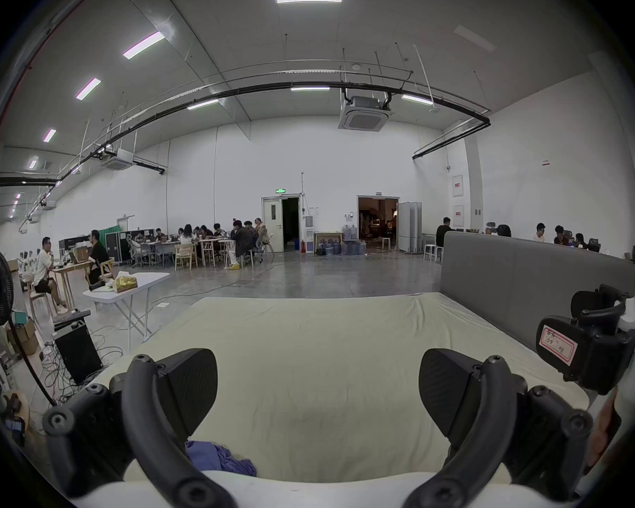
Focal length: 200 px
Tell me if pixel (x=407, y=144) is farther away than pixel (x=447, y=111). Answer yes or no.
yes

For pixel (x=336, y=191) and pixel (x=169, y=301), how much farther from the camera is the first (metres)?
4.15

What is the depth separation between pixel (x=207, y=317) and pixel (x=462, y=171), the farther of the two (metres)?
4.76

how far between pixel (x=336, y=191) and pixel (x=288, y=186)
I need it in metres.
1.69

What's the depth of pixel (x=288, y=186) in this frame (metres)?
6.57

